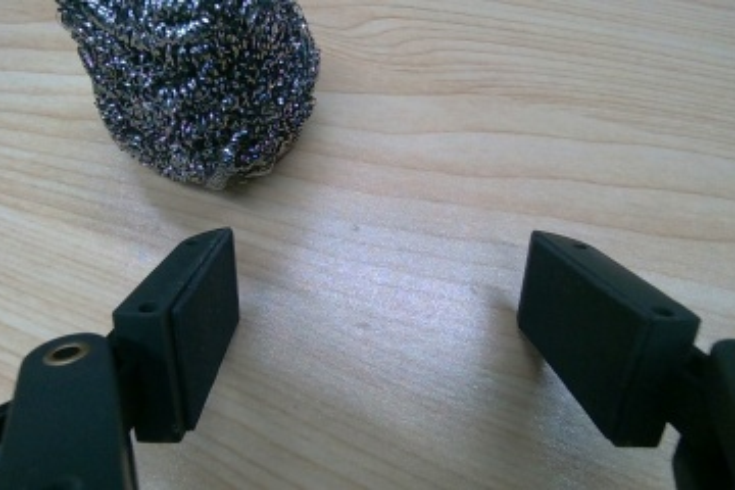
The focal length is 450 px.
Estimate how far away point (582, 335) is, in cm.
7.4
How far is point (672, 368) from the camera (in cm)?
6.4
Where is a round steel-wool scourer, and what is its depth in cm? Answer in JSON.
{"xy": [203, 66], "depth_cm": 8.9}
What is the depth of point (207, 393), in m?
0.075
